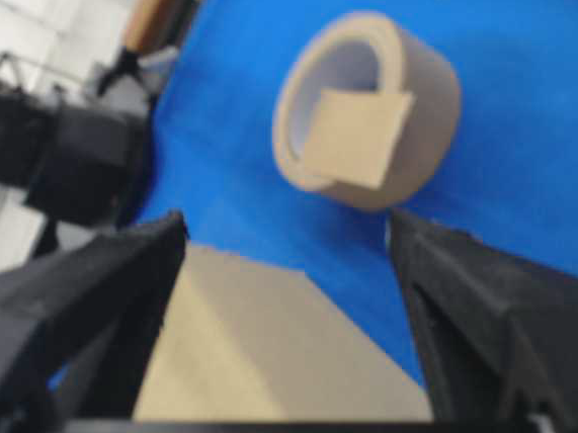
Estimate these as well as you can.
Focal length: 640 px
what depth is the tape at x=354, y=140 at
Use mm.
Roughly 318 millimetres.
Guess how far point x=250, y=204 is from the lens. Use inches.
18.5 inches, roughly.
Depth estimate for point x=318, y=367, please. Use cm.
Roughly 26.3 centimetres.
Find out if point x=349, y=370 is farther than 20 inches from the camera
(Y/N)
N
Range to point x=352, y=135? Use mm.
It's 321 millimetres away.
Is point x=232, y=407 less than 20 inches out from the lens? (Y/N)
Y
